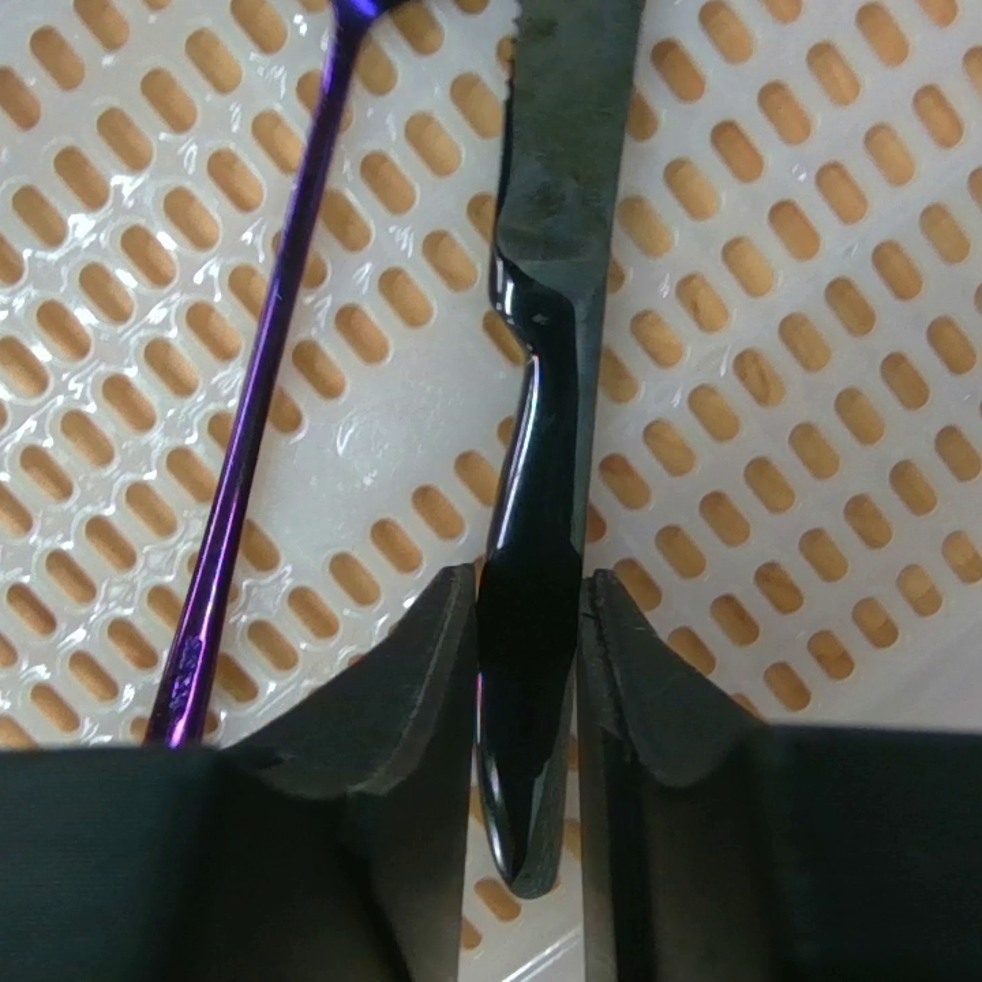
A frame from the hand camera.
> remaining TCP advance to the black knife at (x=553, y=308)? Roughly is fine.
The forward distance from the fingertips along the gripper's axis to the black knife at (x=553, y=308) is 2 centimeters.
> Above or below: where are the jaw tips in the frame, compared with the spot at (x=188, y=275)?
The jaw tips appear below the spot at (x=188, y=275) in the frame.
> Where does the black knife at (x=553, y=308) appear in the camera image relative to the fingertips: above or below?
The black knife at (x=553, y=308) appears above the fingertips in the camera image.
